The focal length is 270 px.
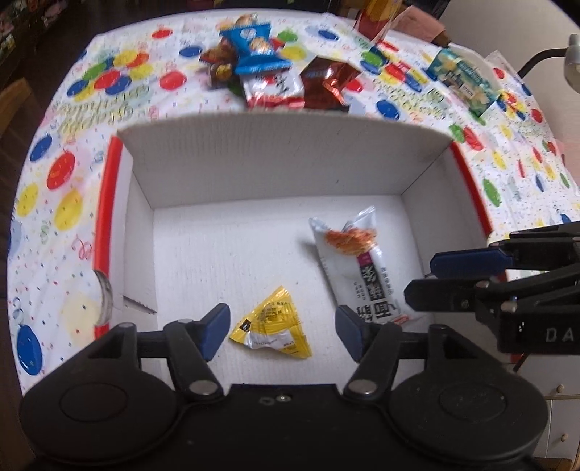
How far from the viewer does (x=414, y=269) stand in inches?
10.53

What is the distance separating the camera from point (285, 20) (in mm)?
413

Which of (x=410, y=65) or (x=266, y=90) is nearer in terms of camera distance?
(x=266, y=90)

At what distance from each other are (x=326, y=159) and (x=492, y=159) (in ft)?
1.315

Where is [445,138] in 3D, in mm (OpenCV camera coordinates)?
(145, -97, 198)

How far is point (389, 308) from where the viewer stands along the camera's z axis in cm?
19.9

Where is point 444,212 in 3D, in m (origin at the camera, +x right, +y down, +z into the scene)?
(0.154, -0.033, 0.227)

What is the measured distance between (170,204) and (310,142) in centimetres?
13.8

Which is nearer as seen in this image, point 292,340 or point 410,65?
point 292,340

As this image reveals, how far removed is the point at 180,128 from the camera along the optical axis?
0.157 m

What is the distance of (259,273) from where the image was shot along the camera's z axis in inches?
9.28

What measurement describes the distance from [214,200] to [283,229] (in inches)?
2.78

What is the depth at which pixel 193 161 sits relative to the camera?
0.623 ft

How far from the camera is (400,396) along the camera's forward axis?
0.052 metres

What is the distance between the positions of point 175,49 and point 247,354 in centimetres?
45.4

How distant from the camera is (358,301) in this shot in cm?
21.7

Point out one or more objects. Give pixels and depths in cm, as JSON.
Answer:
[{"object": "tablecloth", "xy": [65, 203], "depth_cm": 21.8}]

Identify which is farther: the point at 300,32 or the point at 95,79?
the point at 300,32
